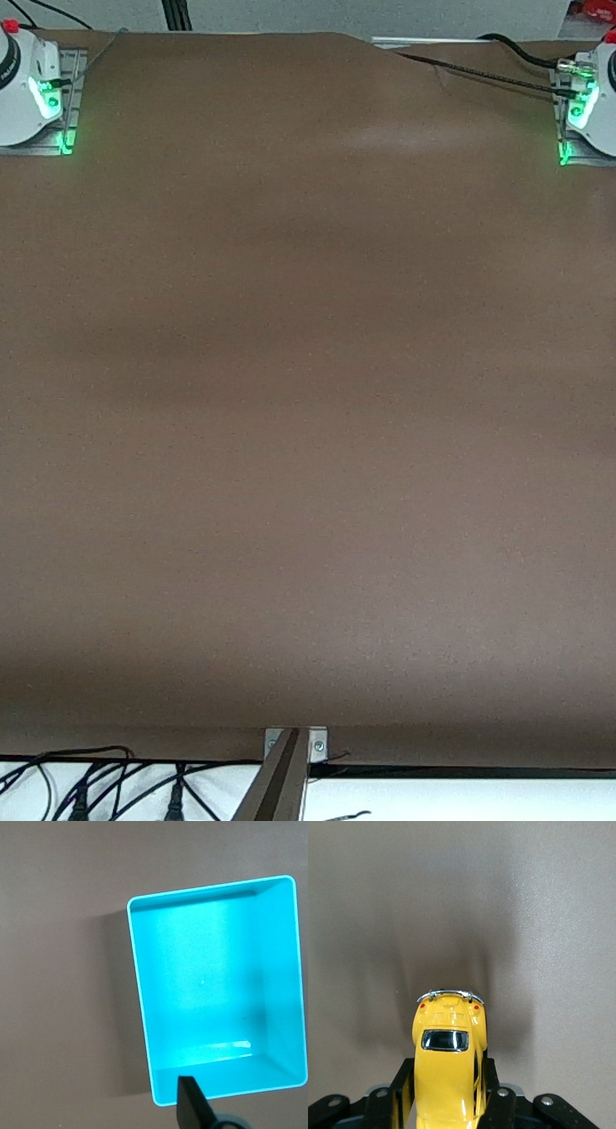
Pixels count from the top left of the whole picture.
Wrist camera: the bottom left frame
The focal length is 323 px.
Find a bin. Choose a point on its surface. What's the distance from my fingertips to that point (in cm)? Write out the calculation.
Where the fingertips would meet: pixel (86, 1082), depth: about 16.4 cm
Bin: pixel (213, 989), depth: about 58.2 cm
Ahead = object depth - fingertip depth = 58.2 - 16.4 = 41.8 cm
Right of the fingertips: about 20.3 cm
Down from the fingertips: about -1.5 cm
Straight-line distance = sqrt(ahead^2 + right^2 + down^2) = sqrt(41.8^2 + 20.3^2 + (-1.5)^2) = 46.5 cm
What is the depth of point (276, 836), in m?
0.55
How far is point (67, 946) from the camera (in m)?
0.57
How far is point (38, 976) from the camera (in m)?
0.58
